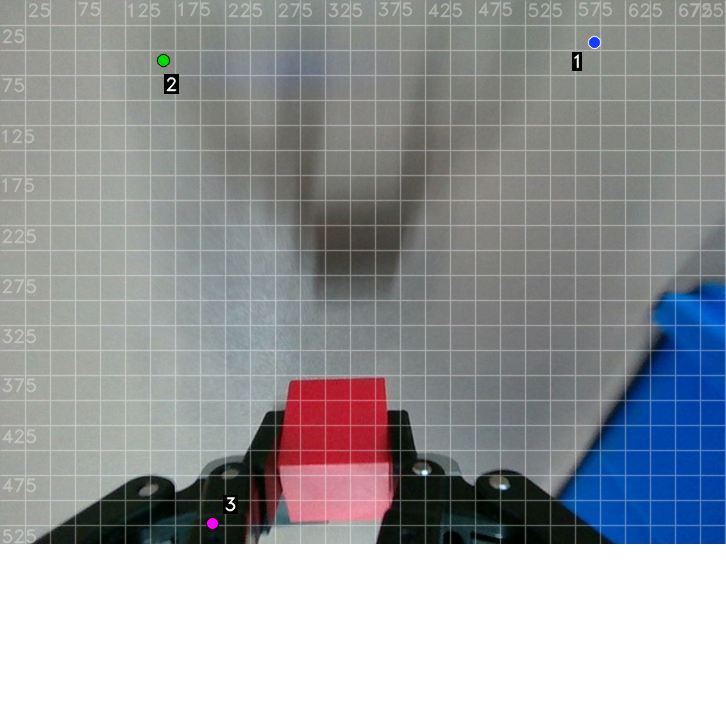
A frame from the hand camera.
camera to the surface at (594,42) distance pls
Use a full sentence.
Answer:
Looking through the camera, the surface at (594,42) is about 7 inches away.
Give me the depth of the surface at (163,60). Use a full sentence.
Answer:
From where the picture was taken, the surface at (163,60) is about 6 inches away.
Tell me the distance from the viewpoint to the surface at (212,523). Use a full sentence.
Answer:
The surface at (212,523) lies at roughly 4 inches from the camera.
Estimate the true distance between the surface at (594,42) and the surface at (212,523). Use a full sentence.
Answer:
The distance of the surface at (594,42) from the surface at (212,523) is about 8 inches.
